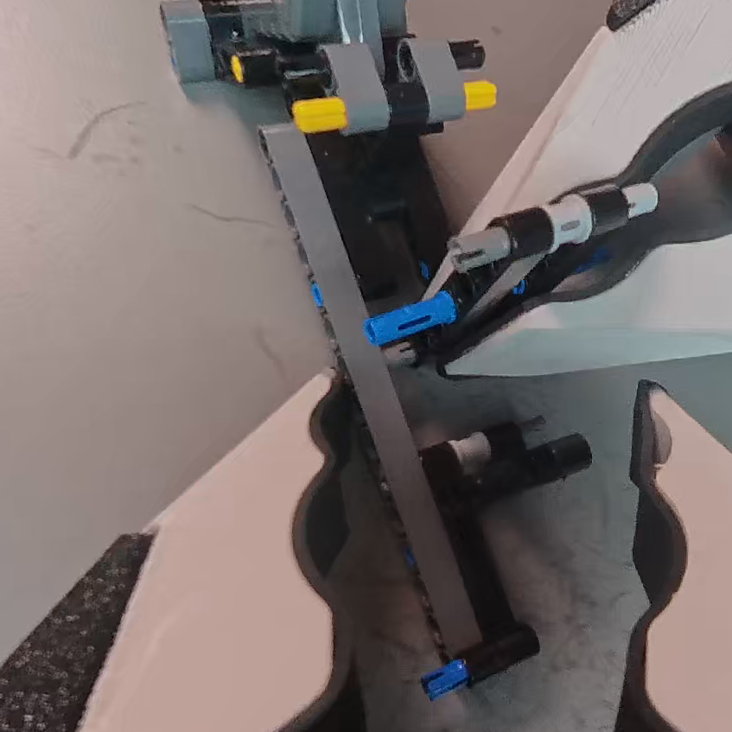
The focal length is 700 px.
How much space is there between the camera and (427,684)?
0.420 ft

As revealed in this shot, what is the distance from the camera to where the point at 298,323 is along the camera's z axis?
6.37 inches

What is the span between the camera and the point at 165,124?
17.4cm

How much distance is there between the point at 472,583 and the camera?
0.142 m

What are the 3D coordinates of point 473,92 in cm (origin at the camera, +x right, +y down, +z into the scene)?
(2.2, -5.1, 13.8)

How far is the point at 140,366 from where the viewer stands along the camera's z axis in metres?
0.153

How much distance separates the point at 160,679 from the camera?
0.074 metres

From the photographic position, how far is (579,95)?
0.129 m

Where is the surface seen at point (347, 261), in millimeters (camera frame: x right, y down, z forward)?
(-2, -20, 150)

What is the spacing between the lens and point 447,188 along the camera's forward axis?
18.1 cm

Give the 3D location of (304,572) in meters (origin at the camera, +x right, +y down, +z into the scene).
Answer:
(-0.007, 0.027, 0.090)

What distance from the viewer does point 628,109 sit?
0.125 meters
